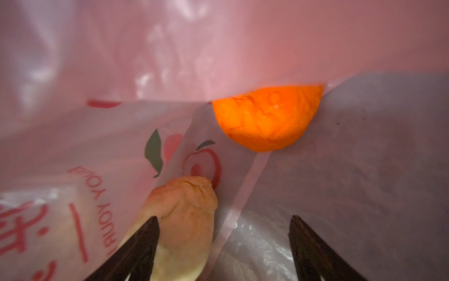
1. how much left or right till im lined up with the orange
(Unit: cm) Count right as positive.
2.4
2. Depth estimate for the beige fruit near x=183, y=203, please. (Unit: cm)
11.6
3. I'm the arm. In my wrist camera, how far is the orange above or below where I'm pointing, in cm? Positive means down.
-5.7
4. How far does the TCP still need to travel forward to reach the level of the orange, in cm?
1.9
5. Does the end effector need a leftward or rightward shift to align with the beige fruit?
left
